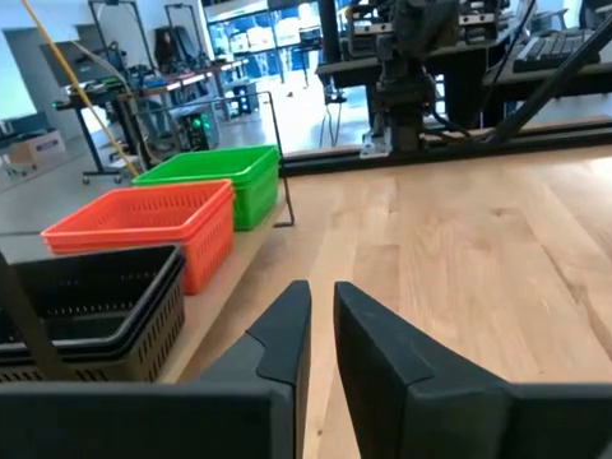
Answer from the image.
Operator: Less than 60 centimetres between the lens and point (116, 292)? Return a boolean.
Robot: true
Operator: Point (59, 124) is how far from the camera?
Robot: Approximately 476.5 centimetres.
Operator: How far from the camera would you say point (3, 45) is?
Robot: I'd estimate 440.4 centimetres.
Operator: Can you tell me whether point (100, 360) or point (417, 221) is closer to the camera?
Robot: Point (100, 360), it seems.
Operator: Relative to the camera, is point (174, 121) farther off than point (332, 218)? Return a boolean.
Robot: true
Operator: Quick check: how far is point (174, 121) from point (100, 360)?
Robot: They're about 486.0 centimetres apart.
